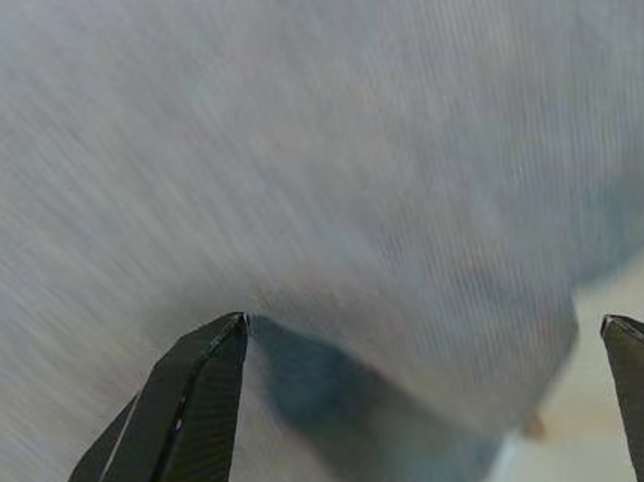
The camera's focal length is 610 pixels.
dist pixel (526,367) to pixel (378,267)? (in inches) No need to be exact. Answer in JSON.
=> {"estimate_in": 1}
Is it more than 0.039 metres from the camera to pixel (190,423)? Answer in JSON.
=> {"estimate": true}
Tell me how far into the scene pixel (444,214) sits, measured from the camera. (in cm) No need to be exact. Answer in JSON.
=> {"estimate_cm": 10}
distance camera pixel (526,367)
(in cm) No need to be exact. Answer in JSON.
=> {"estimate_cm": 10}
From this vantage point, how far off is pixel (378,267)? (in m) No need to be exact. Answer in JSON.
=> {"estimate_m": 0.10}
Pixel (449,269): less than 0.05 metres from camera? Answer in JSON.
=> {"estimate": false}
